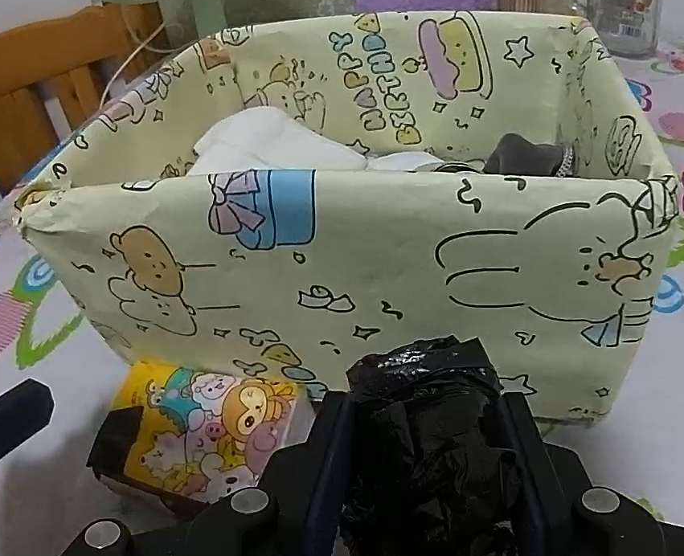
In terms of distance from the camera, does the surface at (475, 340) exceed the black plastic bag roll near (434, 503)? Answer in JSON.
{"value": true}

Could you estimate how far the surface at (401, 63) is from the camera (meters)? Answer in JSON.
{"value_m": 0.221}

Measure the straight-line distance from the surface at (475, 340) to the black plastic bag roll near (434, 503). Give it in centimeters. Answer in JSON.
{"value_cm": 4.6}

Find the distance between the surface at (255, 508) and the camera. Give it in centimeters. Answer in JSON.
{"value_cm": 7.7}

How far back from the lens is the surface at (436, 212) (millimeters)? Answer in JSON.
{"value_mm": 101}

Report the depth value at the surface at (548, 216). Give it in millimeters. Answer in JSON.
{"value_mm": 94}

